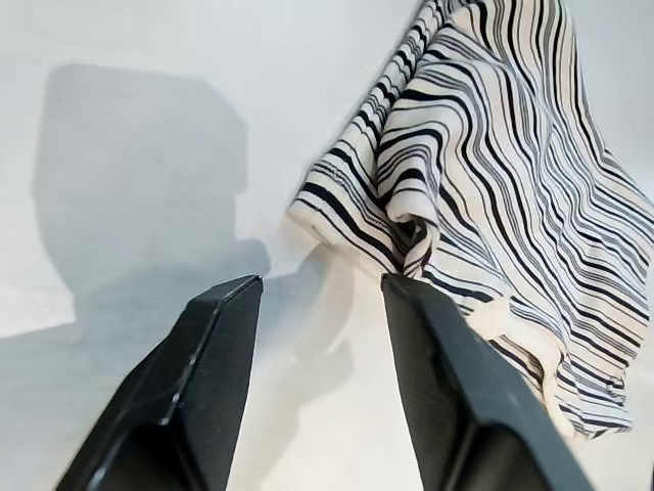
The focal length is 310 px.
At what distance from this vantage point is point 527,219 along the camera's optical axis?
19.7cm

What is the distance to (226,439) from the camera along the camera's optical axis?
7.2 cm

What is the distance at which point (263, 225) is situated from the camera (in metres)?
0.116

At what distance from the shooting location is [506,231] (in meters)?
0.180

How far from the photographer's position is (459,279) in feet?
0.468

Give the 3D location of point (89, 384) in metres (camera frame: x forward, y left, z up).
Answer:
(0.087, 0.066, -0.034)

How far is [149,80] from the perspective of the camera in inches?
3.84

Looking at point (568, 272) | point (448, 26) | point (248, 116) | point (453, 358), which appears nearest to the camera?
point (453, 358)

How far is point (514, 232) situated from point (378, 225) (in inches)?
4.19

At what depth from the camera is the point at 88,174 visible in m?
0.088

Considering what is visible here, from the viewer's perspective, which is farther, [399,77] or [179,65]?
[399,77]

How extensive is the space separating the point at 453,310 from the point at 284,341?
0.238ft

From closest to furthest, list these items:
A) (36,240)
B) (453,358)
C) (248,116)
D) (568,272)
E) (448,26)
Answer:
(453,358) < (36,240) < (248,116) < (448,26) < (568,272)

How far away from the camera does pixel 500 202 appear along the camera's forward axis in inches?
6.75

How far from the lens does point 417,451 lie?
0.237ft

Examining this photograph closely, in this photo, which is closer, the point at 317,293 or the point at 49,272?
the point at 49,272

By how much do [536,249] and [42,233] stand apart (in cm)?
25.0

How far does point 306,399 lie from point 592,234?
0.893 feet

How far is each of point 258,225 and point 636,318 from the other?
30.6 cm

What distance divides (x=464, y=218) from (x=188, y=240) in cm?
12.5

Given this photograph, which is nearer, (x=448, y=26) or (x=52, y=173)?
(x=52, y=173)

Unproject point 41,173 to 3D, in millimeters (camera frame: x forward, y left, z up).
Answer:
(82, 76, 24)

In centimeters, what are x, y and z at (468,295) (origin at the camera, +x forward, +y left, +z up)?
(14.2, -6.6, -1.4)
